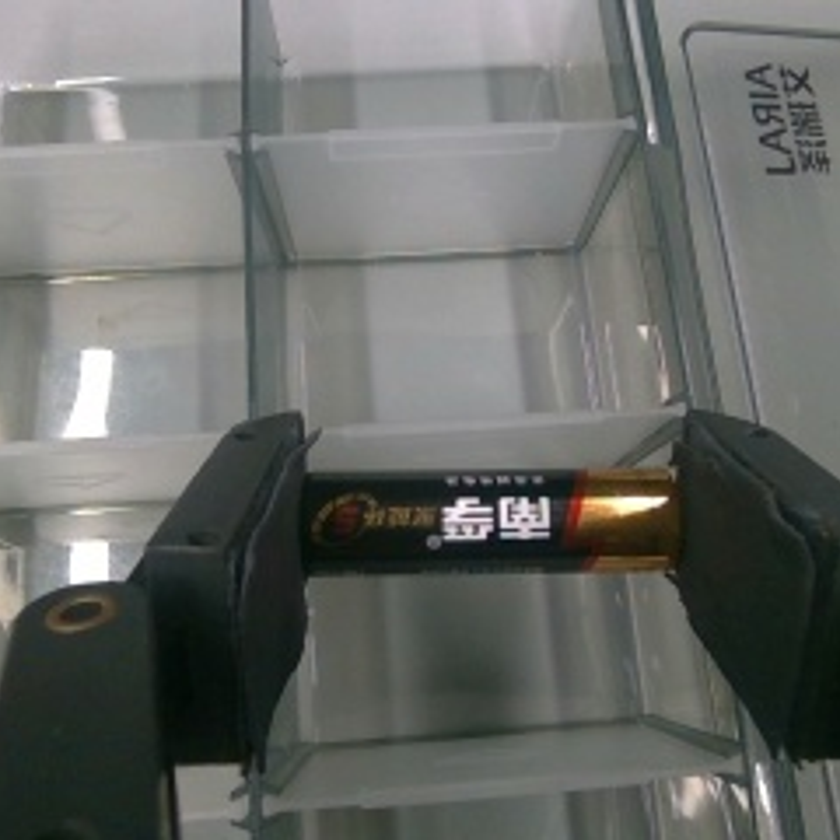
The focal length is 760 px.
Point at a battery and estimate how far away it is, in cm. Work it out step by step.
Pixel: (505, 519)
Endpoints: (302, 524), (676, 520)
Apparent size = √((676 - 302)² + (524 - 520)²) = 374 px
Real size ≈ 4.2 cm
Distance from the camera = focal length · real size / apparent size = 760 · 4.2 / 374 = 8.5 cm
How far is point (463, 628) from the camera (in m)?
0.141
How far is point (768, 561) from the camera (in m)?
0.073
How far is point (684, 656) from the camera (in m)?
0.138
